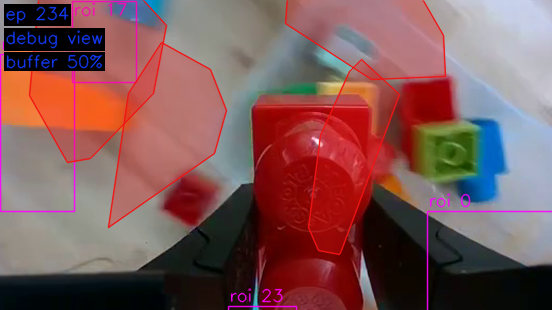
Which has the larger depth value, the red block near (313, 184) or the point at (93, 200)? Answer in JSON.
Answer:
{"answer": "point at (93, 200)"}
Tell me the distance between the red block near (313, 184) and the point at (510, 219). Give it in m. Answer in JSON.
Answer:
{"answer_m": 0.273}
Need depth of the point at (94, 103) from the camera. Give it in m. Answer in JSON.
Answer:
{"answer_m": 0.240}
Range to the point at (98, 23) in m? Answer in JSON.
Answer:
{"answer_m": 0.262}
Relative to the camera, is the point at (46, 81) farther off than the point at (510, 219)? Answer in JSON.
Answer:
{"answer": false}
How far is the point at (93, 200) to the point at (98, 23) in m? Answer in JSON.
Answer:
{"answer_m": 0.140}
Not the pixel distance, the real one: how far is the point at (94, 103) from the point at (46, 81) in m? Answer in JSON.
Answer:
{"answer_m": 0.037}
